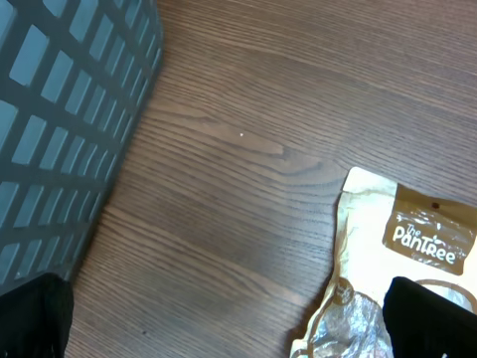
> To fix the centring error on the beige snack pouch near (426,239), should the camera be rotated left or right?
right
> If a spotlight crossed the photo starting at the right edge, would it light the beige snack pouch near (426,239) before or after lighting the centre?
before
